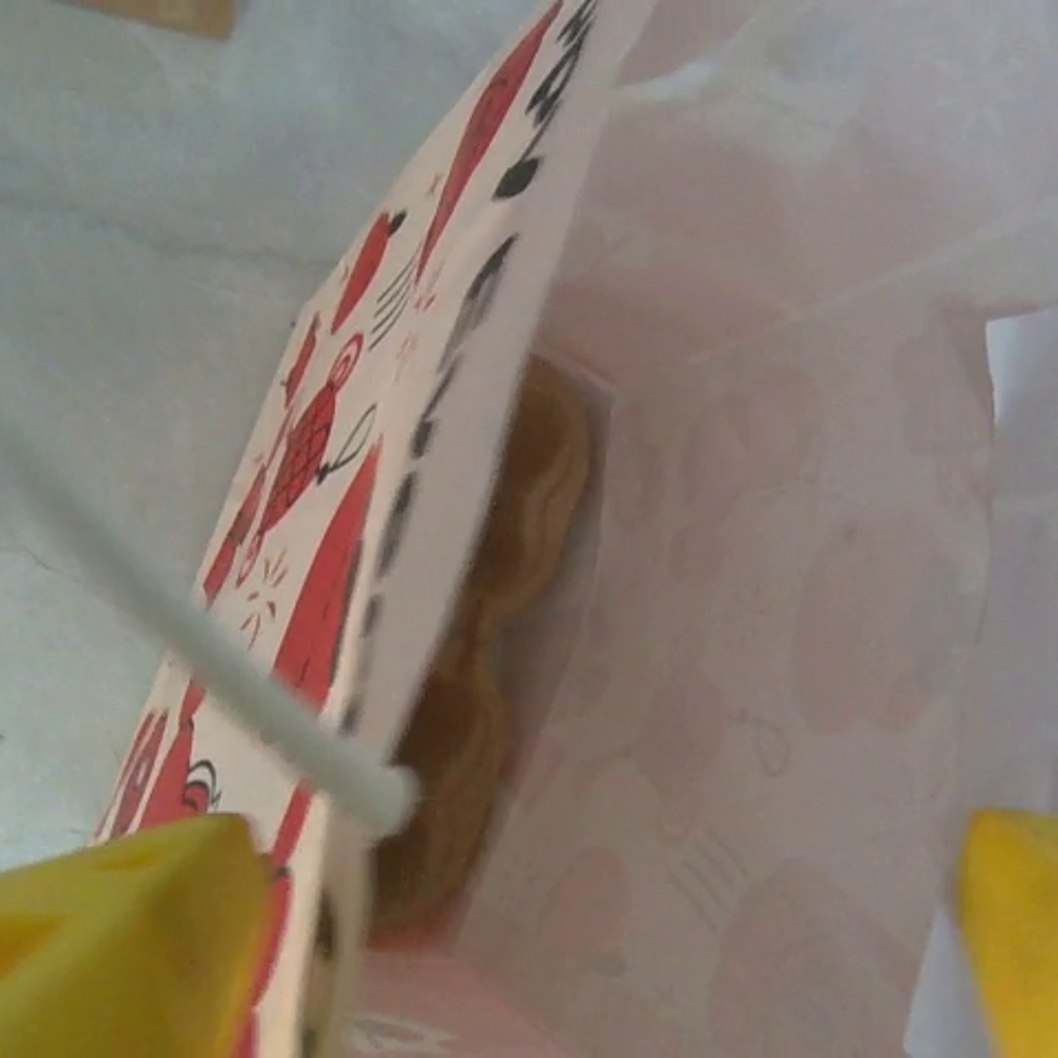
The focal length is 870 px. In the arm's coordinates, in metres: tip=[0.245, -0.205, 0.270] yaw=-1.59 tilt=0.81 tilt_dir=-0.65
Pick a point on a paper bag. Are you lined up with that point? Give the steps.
Paper bag: pixel (790, 554)
Spot straight below the gripper: (224, 736)
Offset right in the image ≈ 0.110 m
Offset up in the image ≈ 0.051 m
Image right, in the arm's axes = (cos(yaw), sin(yaw)) = (cos(-1.59), sin(-1.59)) = (-0.019, -1.000)
Image up, in the arm's axes = (-sin(yaw), cos(yaw)) = (1.000, -0.019)
Move = offset right * image right + offset up * image up = 0.110 * (-0.019, -1.000) + 0.051 * (1.000, -0.019) = (0.049, -0.111) m
Goal = tip + move = (0.245, -0.205) + (0.049, -0.111) = (0.294, -0.316) m
Distance to move = sqrt(0.049^2 + (-0.111)^2) = 0.121 m
Lined up (within 0.02 m)? 0.121 >= 0.02, so no
